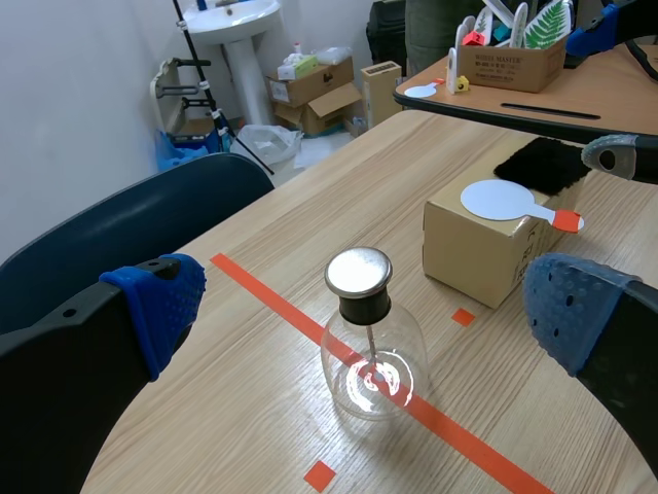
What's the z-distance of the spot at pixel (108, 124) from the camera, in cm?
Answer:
The spot at pixel (108, 124) sits about 153.5 centimetres away.
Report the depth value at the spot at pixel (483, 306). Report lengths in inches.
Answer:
The camera is 17.5 inches from the spot at pixel (483, 306).
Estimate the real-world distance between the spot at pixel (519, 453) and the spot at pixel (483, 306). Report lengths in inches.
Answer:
Roughly 6.2 inches.
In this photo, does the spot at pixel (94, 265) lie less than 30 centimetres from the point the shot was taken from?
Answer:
nope
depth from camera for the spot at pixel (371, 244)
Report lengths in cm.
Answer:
The spot at pixel (371, 244) sits about 54.9 centimetres away.
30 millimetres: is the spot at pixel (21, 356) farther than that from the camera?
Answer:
yep
